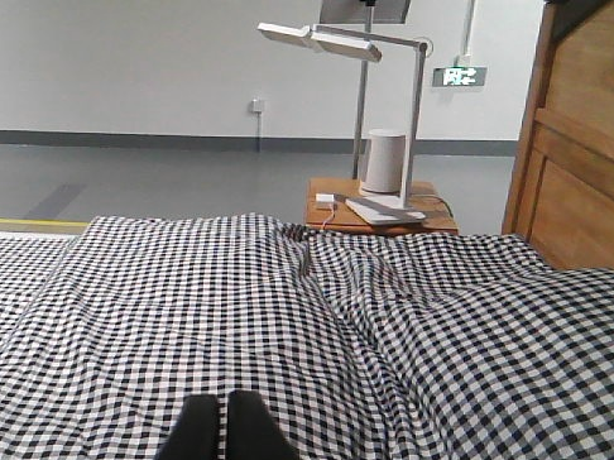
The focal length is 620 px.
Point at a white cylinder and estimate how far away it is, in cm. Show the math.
Location: (384, 161)
Opposite edges: (380, 194), (387, 130)
Apparent size = √((387 − 380)² + (194 − 130)²) = 64 px
True size ≈ 18.9 cm
Distance from the camera = focal length × true size ÷ apparent size = 620 × 18.9 ÷ 64 = 183.1 cm
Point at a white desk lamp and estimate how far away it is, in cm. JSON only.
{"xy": [348, 46], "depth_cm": 140.2}
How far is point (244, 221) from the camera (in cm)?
140.9
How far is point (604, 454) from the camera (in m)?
0.590
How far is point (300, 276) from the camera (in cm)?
115.6
